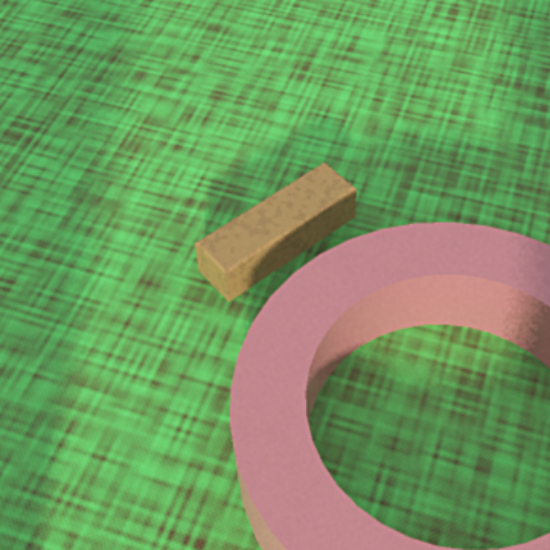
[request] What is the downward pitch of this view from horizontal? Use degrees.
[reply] Around 53 deg.
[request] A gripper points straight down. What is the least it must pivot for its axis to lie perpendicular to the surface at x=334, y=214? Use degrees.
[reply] Around 89 deg.
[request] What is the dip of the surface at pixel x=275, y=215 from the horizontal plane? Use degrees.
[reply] Around 0 deg.
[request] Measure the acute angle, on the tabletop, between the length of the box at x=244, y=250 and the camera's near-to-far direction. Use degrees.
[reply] Around 54 deg.
